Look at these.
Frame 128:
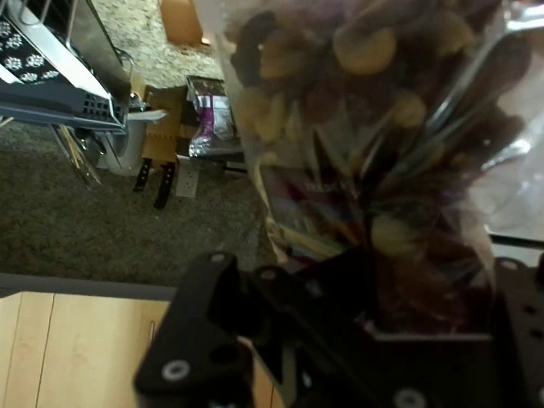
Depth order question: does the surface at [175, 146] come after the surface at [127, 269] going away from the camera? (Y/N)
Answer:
N.
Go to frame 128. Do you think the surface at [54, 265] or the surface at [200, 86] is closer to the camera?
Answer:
surface at [200, 86]
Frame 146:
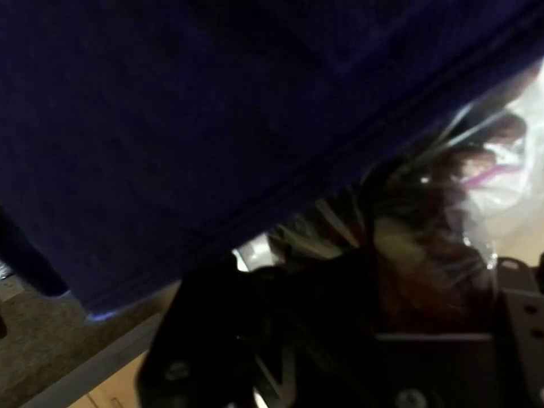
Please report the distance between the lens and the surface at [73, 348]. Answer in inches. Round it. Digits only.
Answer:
60
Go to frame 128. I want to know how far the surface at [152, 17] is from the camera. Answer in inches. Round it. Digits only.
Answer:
42
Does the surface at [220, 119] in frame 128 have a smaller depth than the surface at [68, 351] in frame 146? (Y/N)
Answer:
Y.
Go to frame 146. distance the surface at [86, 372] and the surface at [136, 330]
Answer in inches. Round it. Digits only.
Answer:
8
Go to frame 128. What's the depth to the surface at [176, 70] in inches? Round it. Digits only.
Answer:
46
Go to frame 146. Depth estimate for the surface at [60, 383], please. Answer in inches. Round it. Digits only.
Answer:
57
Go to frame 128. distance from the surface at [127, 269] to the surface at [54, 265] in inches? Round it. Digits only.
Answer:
10
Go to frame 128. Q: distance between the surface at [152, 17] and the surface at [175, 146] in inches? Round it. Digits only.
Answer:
13
